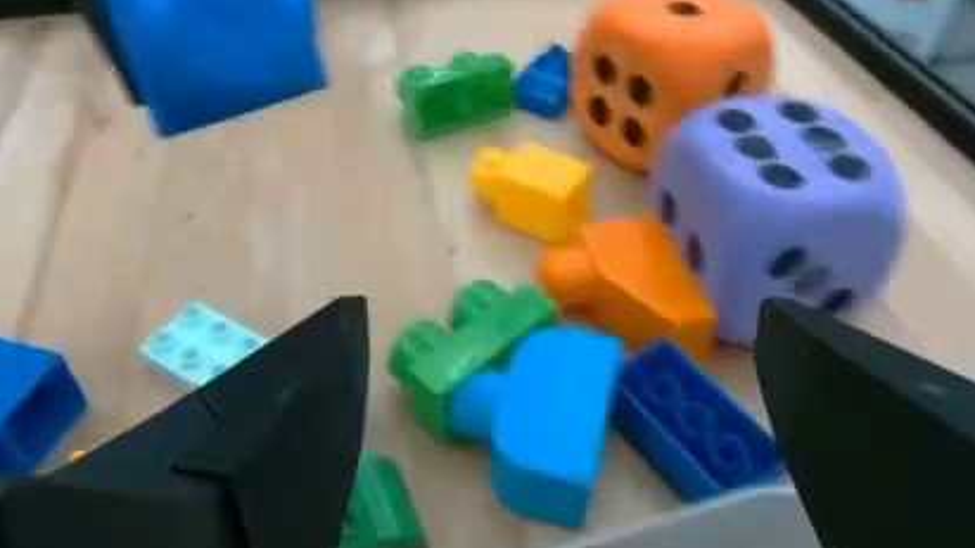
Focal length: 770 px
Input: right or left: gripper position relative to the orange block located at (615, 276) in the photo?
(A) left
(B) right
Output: A
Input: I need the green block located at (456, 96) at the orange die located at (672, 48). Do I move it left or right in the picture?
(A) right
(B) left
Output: A
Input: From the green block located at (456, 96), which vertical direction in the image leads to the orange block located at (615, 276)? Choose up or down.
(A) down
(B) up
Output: A
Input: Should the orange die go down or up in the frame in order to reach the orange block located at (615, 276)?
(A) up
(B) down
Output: B
